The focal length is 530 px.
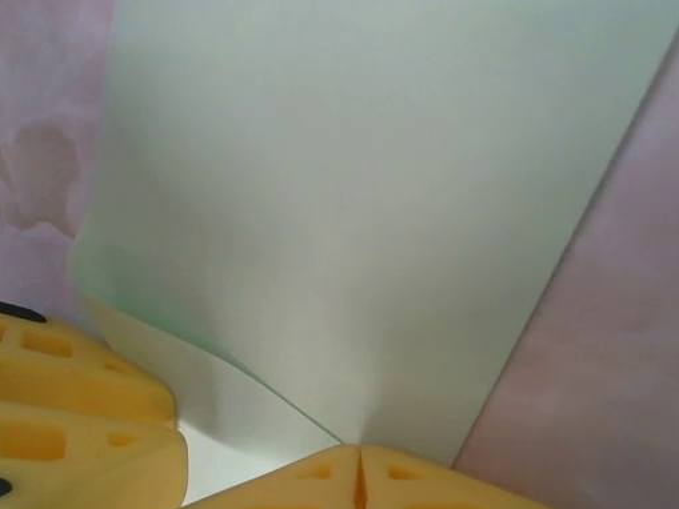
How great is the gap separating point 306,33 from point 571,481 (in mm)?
79

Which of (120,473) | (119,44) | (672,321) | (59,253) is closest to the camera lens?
(672,321)

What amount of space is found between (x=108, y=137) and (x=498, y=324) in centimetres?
8.7

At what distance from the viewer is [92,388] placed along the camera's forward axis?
0.102m

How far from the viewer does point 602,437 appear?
2.75 inches

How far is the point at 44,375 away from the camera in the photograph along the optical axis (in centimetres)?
9.7

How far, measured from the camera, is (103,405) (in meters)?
0.103

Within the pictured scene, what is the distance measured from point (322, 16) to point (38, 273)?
0.098 metres

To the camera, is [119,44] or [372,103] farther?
[119,44]

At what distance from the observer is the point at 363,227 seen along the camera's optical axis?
0.276 feet

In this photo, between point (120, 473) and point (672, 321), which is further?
point (120, 473)

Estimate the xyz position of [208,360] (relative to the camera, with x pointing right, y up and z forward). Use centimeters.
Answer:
(-2.6, -2.1, 10.6)

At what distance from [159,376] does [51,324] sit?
2.6cm

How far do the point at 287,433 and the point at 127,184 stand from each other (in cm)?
6.1

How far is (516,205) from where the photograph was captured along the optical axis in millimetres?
71

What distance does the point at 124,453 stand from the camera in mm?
89

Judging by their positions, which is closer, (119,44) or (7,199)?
(119,44)

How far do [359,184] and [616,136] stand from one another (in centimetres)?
3.7

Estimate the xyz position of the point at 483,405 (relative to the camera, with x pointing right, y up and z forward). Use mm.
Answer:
(22, -23, 78)

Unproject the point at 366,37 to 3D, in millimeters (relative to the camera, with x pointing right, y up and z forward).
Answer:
(4, 32, 79)

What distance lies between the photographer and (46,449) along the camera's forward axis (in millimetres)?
86

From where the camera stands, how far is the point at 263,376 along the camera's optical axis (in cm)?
9.9

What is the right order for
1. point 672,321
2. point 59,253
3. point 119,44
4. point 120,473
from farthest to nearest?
point 59,253 > point 119,44 > point 120,473 > point 672,321
